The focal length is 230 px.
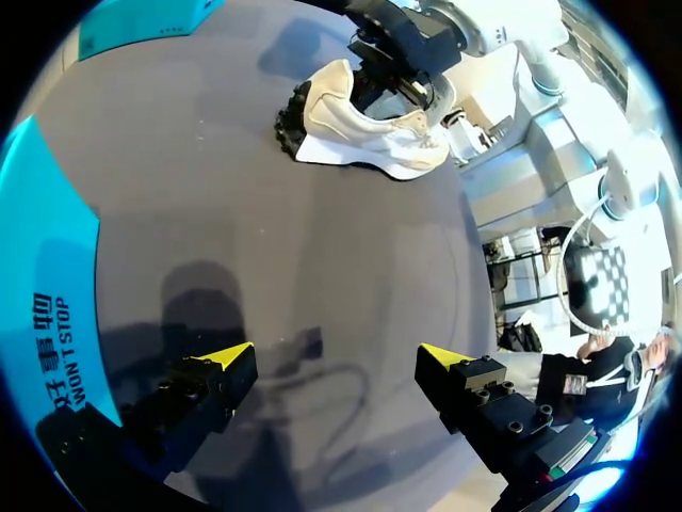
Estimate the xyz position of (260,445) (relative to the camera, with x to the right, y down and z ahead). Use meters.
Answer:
(-0.072, 0.170, 0.146)

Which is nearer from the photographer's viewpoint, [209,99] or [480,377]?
[480,377]

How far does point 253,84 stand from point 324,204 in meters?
0.216

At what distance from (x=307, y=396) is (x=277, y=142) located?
0.895 ft

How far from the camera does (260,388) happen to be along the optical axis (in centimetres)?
16.4

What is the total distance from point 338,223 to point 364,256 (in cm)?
4.8

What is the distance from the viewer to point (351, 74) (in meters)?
0.156

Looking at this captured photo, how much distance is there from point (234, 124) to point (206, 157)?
0.196 feet

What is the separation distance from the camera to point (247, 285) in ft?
0.599

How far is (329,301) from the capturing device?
0.221 meters

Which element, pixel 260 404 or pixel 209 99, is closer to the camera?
pixel 260 404

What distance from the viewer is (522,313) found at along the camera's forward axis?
1.830 m

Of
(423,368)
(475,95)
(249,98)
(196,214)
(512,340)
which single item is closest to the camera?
(423,368)

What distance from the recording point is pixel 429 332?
28.9cm

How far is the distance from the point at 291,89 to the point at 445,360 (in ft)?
1.225

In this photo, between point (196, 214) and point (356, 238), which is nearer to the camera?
point (196, 214)

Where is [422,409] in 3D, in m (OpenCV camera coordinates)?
(0.118, 0.209, 0.253)

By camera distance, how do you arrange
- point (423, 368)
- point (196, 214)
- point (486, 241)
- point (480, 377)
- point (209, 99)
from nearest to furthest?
point (480, 377) < point (423, 368) < point (196, 214) < point (209, 99) < point (486, 241)

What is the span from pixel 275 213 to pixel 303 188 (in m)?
0.047

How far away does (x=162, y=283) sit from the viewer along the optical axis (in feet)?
0.469

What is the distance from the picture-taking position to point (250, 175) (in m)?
0.206

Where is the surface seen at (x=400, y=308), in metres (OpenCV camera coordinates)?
(0.075, 0.059, 0.267)

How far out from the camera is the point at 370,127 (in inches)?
8.14
